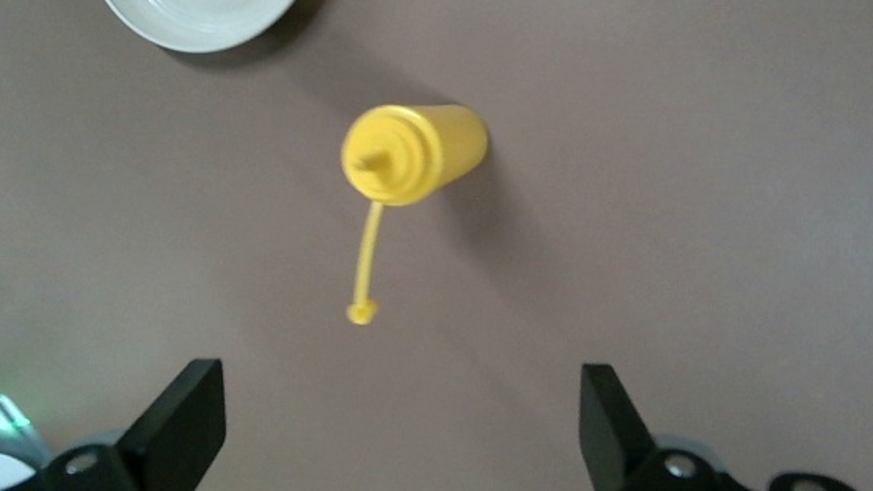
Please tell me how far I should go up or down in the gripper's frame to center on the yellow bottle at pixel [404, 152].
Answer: It's 1.9 in up in the gripper's frame.
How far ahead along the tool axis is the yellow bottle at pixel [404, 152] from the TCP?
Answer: Around 4.6 in forward.
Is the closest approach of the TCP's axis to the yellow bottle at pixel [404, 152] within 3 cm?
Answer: No
